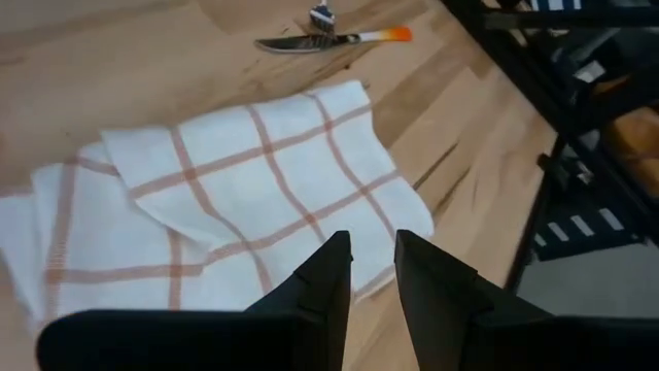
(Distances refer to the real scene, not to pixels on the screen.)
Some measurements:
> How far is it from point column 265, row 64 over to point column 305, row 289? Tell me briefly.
approx 29.3 cm
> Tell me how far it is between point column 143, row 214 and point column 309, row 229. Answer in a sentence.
It comes to 10.6 cm.
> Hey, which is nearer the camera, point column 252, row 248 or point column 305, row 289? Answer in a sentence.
It's point column 305, row 289.
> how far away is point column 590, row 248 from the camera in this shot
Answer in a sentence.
The camera is 58.8 cm from point column 590, row 248.
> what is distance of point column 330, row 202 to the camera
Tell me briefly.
About 26.1 cm.
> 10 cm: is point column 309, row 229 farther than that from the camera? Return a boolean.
True
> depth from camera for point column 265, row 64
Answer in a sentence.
I'd estimate 31.7 cm.
